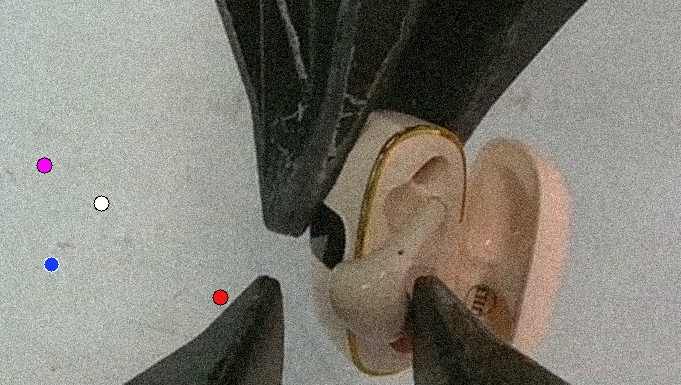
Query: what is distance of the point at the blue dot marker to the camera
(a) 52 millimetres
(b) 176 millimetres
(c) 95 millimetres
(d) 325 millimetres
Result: d
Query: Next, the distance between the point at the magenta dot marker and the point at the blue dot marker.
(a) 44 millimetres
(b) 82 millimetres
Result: a
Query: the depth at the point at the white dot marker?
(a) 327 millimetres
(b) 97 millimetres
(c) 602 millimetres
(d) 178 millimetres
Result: a
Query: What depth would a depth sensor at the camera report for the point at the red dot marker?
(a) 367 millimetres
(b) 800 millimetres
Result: a
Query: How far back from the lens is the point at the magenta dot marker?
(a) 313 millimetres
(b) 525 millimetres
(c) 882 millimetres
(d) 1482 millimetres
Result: a
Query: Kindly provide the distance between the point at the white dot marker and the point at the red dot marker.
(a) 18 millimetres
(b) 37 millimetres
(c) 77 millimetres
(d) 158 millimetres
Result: c
